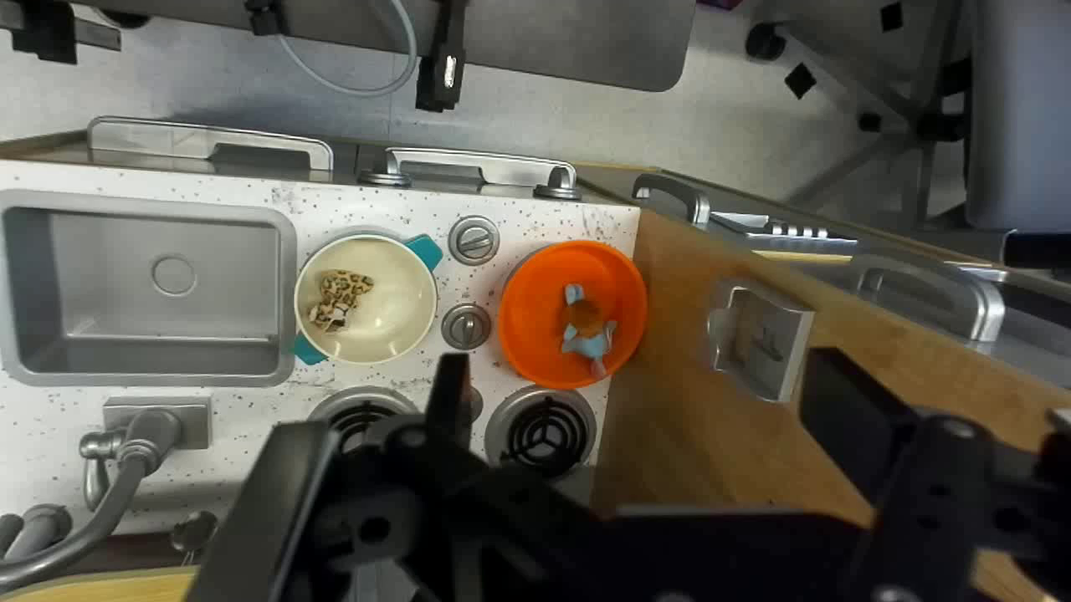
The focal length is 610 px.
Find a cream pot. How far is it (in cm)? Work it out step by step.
Pixel: (403, 298)
Edge pixels: (295, 293), (437, 305)
Apparent span = √((437 − 295)² + (305 − 293)²) = 143 px
Real span ≈ 12.7 cm
Distance from the camera = focal length × real span ÷ apparent span = 610 × 12.7 ÷ 143 = 54.2 cm
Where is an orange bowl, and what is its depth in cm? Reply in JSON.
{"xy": [534, 305], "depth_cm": 64.4}
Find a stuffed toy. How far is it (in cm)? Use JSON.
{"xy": [587, 326], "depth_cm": 65.1}
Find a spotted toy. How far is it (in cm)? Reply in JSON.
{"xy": [340, 291], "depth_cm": 56.4}
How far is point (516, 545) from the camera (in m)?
0.082
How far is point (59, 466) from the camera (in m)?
0.606
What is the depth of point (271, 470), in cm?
10.3
